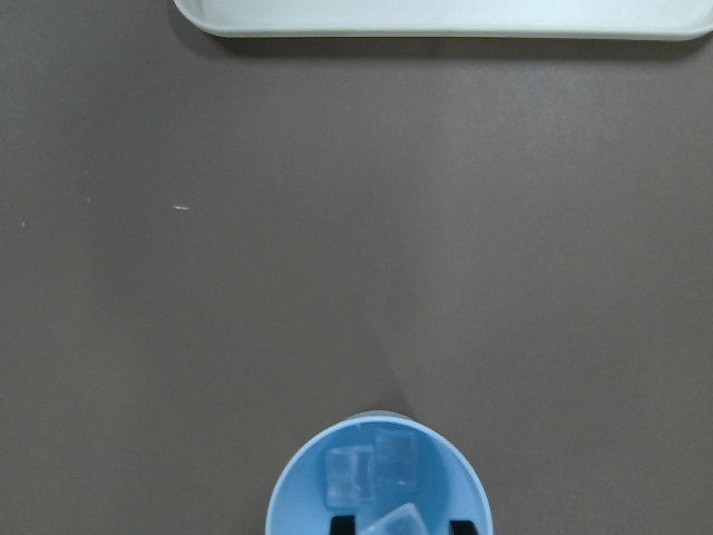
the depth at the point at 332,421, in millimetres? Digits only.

259

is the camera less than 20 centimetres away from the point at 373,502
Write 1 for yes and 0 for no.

0

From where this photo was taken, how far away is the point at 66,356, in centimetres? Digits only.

27.0

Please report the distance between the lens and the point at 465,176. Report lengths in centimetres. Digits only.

27.2

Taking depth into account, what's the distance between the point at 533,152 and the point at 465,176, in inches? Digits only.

1.5

